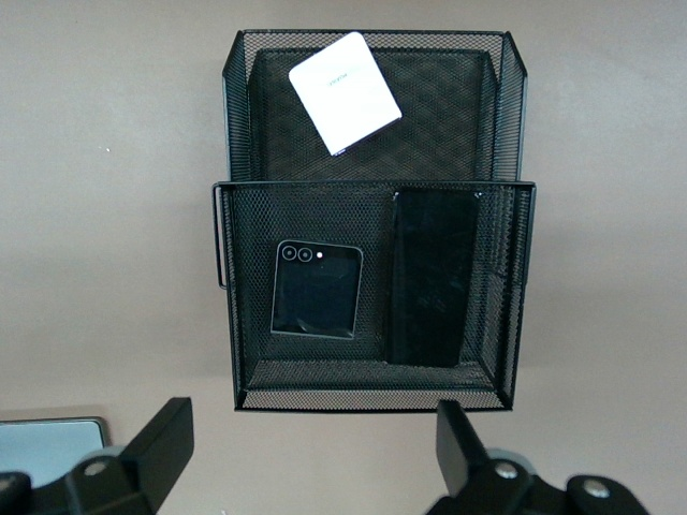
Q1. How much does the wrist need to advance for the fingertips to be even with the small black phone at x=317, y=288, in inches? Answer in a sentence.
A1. The axial distance from the jaws to the small black phone at x=317, y=288 is 8 in.

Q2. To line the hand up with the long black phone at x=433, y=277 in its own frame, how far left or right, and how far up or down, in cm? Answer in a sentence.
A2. To center the long black phone at x=433, y=277 on the tool axis, the gripper moves 9 cm to the right and 2 cm up.

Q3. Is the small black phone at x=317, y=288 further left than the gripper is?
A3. yes

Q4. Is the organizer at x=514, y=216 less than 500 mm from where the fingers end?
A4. yes

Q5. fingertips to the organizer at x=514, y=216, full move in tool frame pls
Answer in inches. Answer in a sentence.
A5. The TCP reaches the organizer at x=514, y=216 after a tool-frame translation of 6 in to the right, 3 in up and 8 in forward.

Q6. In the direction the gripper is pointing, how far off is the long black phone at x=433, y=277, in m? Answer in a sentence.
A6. The remaining forward travel before the fingers are even with the long black phone at x=433, y=277 is 0.19 m.

